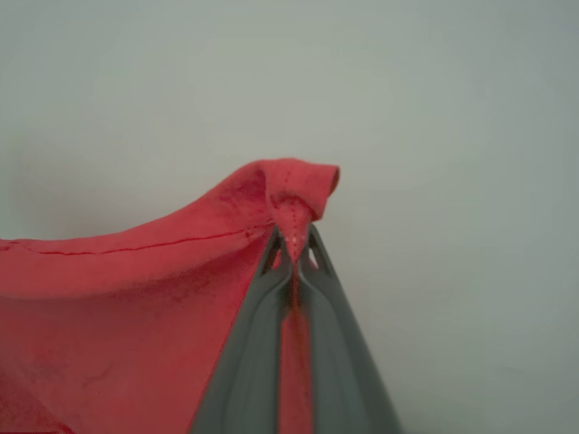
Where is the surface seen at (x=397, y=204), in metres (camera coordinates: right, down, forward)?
(0.097, -0.012, 0.263)

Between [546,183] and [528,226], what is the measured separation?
0.131 feet

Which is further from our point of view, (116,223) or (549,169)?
(116,223)

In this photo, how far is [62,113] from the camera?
0.932ft

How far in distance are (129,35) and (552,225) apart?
457 millimetres

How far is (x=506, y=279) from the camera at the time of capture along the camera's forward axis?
27.6 centimetres

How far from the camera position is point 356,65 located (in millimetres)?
286

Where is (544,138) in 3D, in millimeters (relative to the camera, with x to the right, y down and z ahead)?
(218, -67, 242)

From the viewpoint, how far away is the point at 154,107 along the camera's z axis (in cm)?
28.4

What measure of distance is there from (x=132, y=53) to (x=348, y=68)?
9.08 inches

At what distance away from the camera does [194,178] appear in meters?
0.288

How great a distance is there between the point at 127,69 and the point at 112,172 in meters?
0.111

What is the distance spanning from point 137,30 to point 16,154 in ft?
0.630

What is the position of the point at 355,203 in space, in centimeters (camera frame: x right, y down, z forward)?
(6.1, -1.3, 27.0)

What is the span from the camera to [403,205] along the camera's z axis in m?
0.263

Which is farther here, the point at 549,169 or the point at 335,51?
the point at 335,51

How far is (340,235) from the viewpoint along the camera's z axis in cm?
28.8

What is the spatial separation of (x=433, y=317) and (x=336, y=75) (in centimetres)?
27.2

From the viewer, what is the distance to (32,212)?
14.00 inches

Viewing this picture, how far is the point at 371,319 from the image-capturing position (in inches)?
12.98

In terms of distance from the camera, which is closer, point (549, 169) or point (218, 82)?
point (549, 169)
